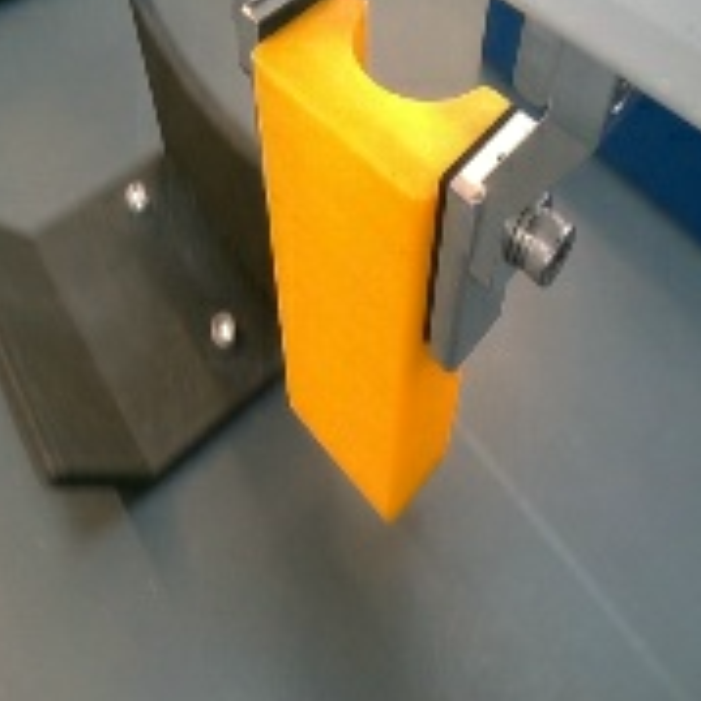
> From the camera, how far is the surface at 342,291? Give it in cm. Roughly is fine. Return JSON.
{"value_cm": 14}
> Estimate, in the real 3D scene, the distance from the surface at 182,299 to the surface at 225,72. Give it in cm. Roughly is fine. Return JSON.
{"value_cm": 13}
> What depth does the camera see the surface at 620,612 at? Give it in cm. Roughly is fine. Return JSON.
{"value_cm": 20}
> Compute the depth difference, the surface at 225,72 minus the surface at 182,299. Give it in cm. Roughly is fine. Return JSON.
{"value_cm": 8}
> the camera and the surface at 209,327 more than 10 centimetres apart? Return JSON.
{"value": true}
> What's the camera depth reading for the surface at 565,21? Give it in cm. Roughly is fine. Return JSON.
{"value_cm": 8}
> depth from camera for the surface at 68,111
Give it in cm. Roughly is fine. Return JSON.
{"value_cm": 33}
